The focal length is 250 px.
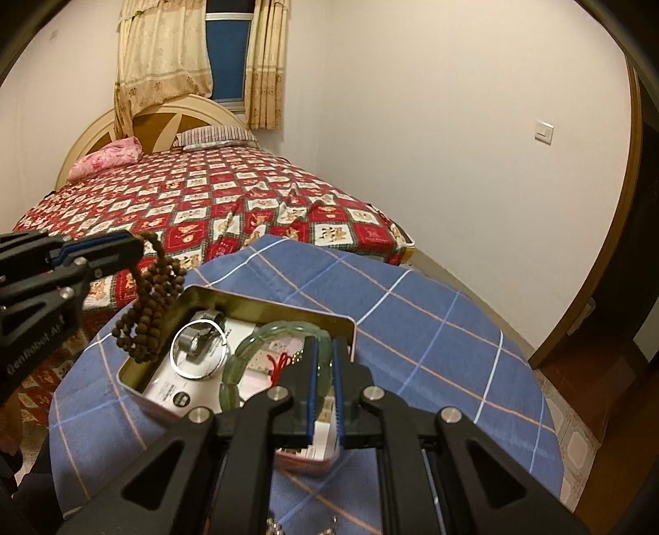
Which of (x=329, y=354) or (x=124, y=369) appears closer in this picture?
(x=329, y=354)

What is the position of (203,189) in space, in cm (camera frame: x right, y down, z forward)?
(-38.8, -30.3, 72.8)

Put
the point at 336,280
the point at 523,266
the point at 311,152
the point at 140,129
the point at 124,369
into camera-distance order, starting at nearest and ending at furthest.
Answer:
1. the point at 124,369
2. the point at 336,280
3. the point at 523,266
4. the point at 140,129
5. the point at 311,152

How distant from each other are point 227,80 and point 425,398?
2483mm

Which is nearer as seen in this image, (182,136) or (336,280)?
(336,280)

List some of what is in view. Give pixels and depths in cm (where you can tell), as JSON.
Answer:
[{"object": "wooden bead strand", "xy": [151, 303]}, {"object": "open tin", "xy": [242, 307], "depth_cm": 27.6}]

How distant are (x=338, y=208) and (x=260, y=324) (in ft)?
1.352

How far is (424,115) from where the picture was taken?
1168mm

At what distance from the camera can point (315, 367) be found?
0.095m

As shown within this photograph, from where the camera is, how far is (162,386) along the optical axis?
0.204m

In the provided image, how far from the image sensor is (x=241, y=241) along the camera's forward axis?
0.440 m

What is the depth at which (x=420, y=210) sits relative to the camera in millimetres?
1441

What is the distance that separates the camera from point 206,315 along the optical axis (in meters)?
0.266

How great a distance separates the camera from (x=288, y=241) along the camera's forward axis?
0.408m

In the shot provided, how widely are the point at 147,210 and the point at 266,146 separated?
6.111 ft

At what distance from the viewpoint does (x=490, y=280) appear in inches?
44.04

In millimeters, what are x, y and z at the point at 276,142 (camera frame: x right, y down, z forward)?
(-425, -1309, 2098)

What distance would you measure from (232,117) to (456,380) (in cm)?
227.5
